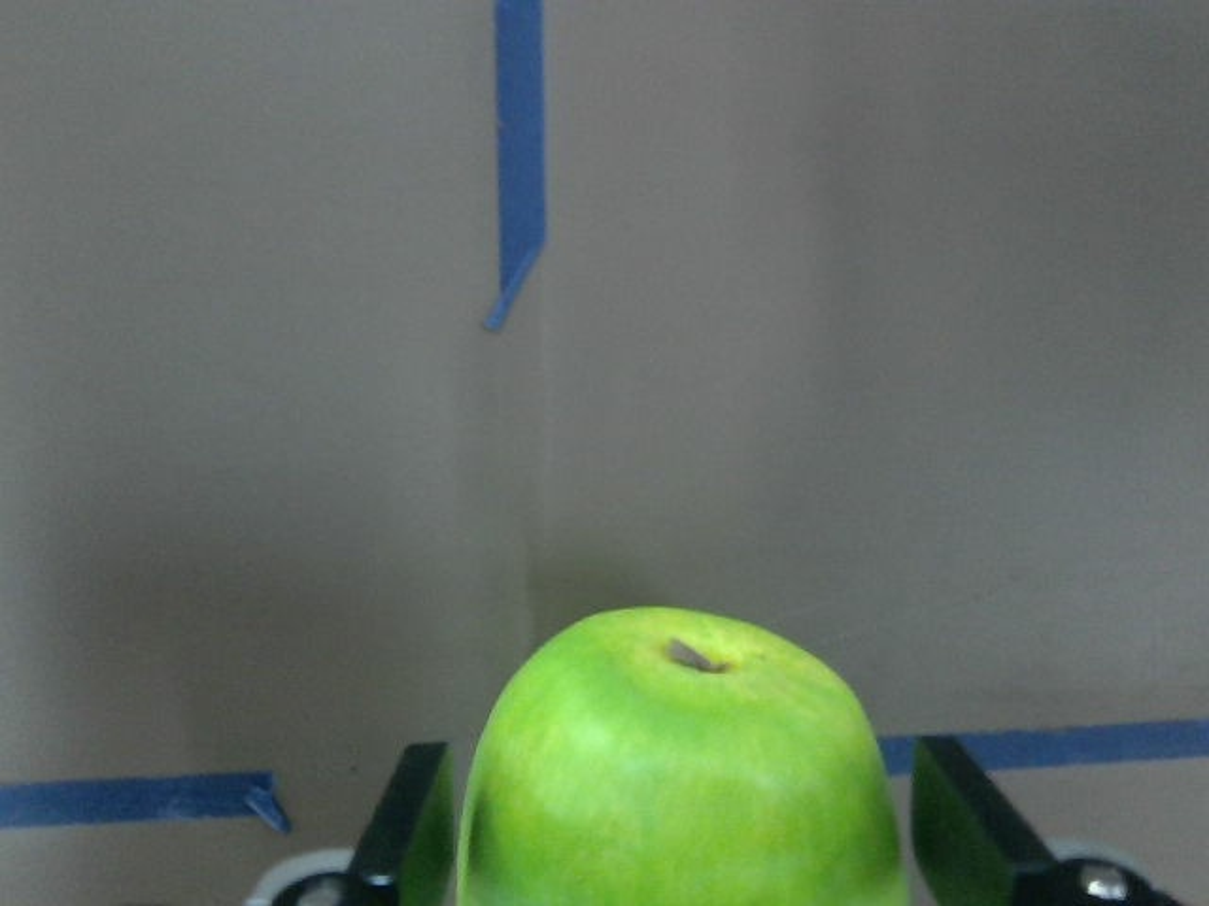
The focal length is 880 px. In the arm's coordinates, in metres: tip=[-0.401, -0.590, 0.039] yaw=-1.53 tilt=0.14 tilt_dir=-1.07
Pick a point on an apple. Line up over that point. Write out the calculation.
Apple: pixel (673, 759)
Where the gripper would land: (677, 770)
Gap right in the picture ≈ -0.004 m
Gap up in the picture ≈ 0.007 m
Picture right, in the arm's axes = (cos(yaw), sin(yaw)) = (cos(-1.53), sin(-1.53)) = (0.041, -0.999)
Picture up, in the arm's axes = (-sin(yaw), cos(yaw)) = (0.999, 0.041)
Move = gap right · picture right + gap up · picture up = -0.004 · (0.041, -0.999) + 0.007 · (0.999, 0.041) = (0.007, 0.004) m
Goal = tip + move = (-0.401, -0.590) + (0.007, 0.004) = (-0.394, -0.586) m
Distance to move = √(0.007² + 0.004²) = 0.008 m
Lined up before the move (within 0.02 m)? 0.008 < 0.02, so yes
